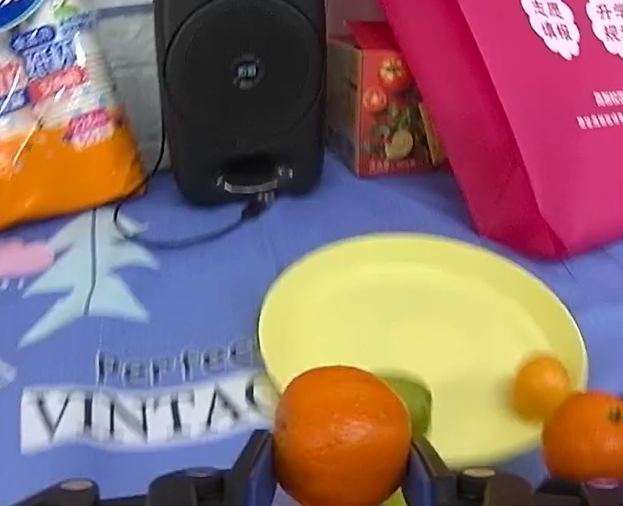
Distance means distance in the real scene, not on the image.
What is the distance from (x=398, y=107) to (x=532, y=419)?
0.288 metres

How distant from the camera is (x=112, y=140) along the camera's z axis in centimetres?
43.4

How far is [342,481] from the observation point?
12.5cm

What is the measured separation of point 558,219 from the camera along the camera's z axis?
0.369 m

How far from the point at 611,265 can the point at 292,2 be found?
306 millimetres

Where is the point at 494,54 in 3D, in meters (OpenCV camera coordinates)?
(0.124, -0.139, 0.367)

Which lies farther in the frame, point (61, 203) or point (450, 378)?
point (61, 203)

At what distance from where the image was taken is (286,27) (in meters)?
0.396

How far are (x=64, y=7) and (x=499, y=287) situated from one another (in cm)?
38.7

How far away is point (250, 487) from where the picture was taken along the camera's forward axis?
105 millimetres

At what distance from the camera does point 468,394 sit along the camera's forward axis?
0.943 feet

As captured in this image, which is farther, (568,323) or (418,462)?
(568,323)

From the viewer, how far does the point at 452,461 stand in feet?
0.788

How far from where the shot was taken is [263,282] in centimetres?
36.7

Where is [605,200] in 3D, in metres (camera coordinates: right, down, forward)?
(0.226, -0.045, 0.403)

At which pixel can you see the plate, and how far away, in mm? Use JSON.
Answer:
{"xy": [417, 315], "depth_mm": 345}

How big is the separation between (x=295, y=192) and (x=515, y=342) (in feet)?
0.714
